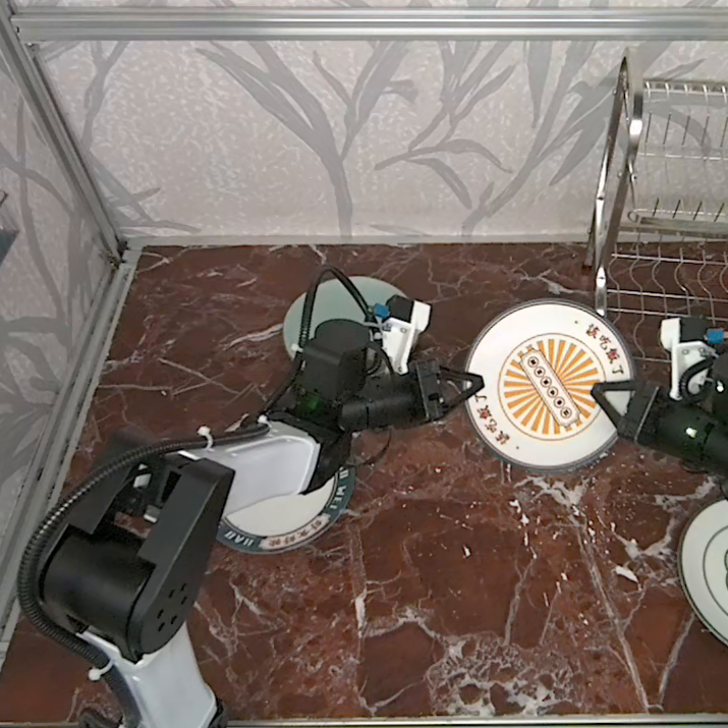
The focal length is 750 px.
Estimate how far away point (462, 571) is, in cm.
89.9
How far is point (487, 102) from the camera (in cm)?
109.2
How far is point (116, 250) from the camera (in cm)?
125.2
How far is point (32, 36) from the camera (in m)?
0.965
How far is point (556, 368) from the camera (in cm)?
86.9
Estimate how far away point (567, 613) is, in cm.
86.2
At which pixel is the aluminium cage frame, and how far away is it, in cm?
(28, 25), 96.1 cm
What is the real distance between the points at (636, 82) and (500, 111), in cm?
30.4
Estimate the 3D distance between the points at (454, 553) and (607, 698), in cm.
22.8
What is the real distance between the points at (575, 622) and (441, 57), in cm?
74.3
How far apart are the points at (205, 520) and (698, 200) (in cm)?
98.8
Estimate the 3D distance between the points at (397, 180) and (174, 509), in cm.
78.3
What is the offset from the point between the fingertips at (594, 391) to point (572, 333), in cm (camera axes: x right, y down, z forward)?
-2.1, -6.5, 2.1
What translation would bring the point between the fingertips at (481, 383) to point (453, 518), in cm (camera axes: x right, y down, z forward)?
-3.1, 17.5, 5.4
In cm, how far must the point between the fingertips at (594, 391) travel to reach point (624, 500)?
19.1
